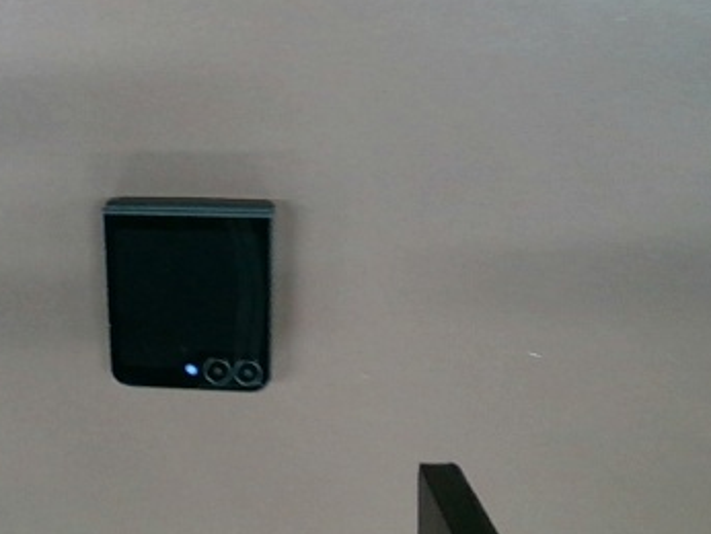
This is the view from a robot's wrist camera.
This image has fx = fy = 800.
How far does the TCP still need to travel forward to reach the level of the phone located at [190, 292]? 17.2cm
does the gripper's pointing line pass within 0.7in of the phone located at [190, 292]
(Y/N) Y
